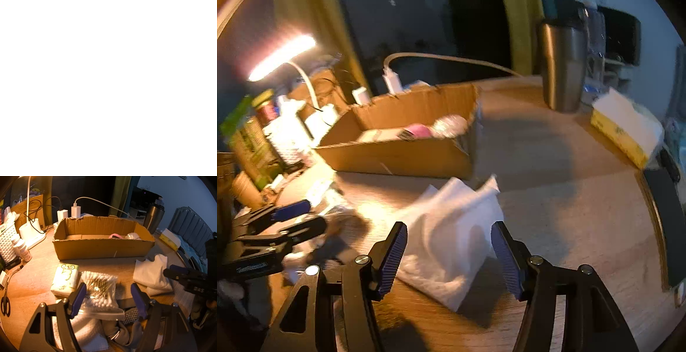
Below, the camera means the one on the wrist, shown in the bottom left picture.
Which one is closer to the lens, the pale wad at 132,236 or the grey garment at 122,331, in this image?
Going with the grey garment.
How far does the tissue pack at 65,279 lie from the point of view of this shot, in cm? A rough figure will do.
Its depth is about 13 centimetres.
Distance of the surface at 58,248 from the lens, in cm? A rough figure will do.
It's 15 centimetres away.
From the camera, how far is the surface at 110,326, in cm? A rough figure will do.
It's about 10 centimetres away.
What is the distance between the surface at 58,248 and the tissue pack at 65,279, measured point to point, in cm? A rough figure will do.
Roughly 7 centimetres.
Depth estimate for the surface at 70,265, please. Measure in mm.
156 millimetres or so.
